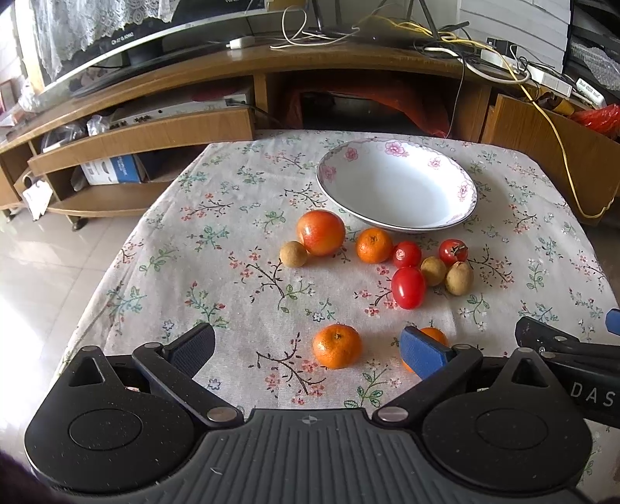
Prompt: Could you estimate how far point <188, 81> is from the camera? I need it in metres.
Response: 0.363 m

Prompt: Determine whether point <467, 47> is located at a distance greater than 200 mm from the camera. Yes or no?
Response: yes

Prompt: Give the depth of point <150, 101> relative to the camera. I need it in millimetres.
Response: 470 mm

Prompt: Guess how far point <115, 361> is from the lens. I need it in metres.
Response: 0.082 m

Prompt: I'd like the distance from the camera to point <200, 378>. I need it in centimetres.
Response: 19.1 cm

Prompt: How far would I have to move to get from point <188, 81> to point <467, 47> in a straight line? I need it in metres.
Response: 0.520 m

